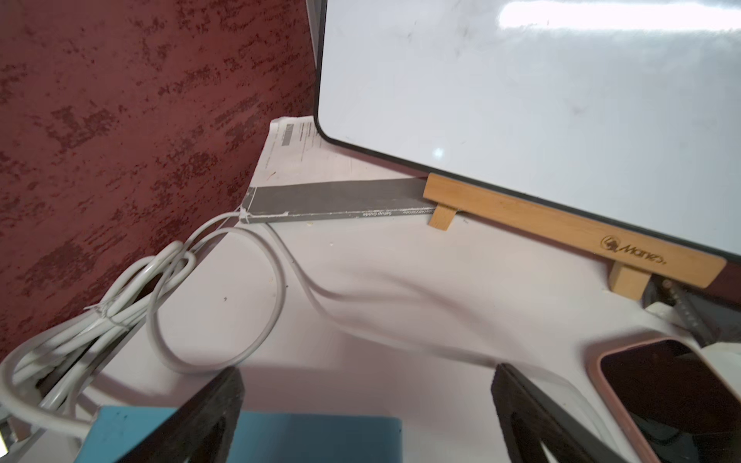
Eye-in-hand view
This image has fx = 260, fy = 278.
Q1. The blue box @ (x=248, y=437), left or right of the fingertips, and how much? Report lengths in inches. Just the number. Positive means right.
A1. -2.2

